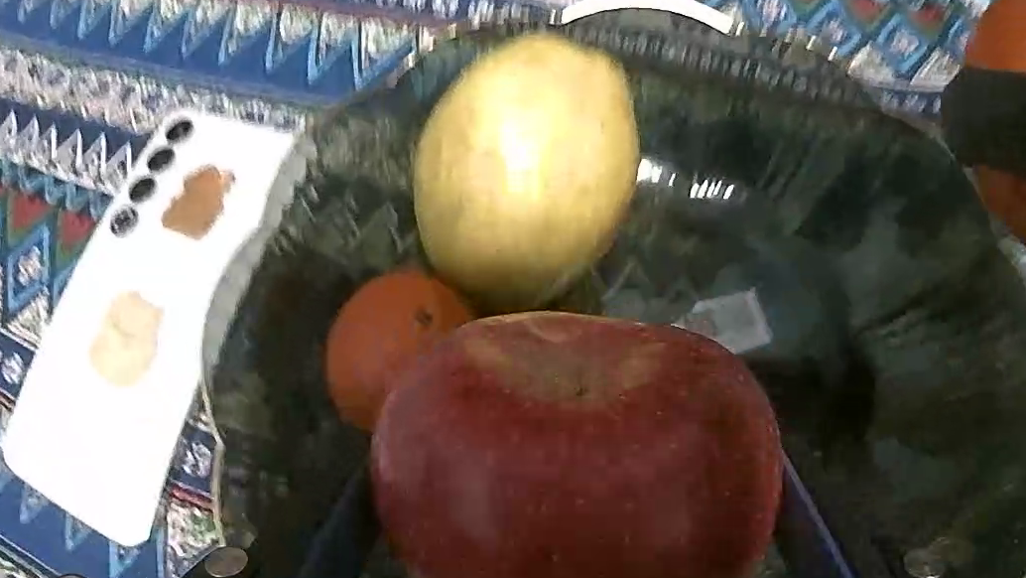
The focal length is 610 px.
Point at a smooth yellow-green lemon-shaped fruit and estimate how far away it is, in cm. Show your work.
Location: (527, 168)
Endpoints: (443, 95), (613, 242)
Size in the image = √((613 - 443)² + (242 - 95)²) = 225 px
Actual size ≈ 6.1 cm
Distance = focal length · actual size / size in the image = 610 · 6.1 / 225 = 16.5 cm
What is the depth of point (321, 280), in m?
0.19
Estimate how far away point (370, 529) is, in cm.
9.4
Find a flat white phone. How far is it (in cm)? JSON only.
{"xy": [148, 324], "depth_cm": 17.0}
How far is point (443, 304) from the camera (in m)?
0.15
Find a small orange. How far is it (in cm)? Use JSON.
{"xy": [392, 338], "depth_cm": 14.7}
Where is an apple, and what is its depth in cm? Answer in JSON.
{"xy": [576, 491], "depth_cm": 7.9}
